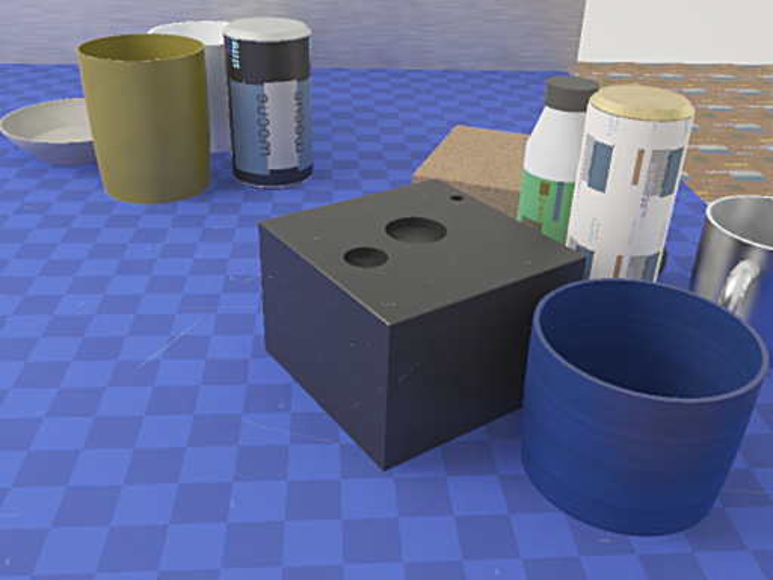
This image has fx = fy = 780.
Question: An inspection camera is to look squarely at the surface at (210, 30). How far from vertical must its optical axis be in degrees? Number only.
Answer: 83

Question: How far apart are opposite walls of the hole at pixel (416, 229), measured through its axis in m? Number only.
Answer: 0.031

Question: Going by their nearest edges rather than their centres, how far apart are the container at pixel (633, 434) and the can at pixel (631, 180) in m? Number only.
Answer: 0.058

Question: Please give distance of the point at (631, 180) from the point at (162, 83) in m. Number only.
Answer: 0.333

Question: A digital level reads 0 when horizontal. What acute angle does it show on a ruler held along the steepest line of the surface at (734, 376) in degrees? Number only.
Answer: 89

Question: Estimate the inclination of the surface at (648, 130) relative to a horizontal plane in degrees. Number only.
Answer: 90

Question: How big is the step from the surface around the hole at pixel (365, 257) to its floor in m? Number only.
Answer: 0.005

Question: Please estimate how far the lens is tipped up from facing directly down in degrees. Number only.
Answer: 60

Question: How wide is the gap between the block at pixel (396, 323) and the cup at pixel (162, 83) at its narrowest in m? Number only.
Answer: 0.212

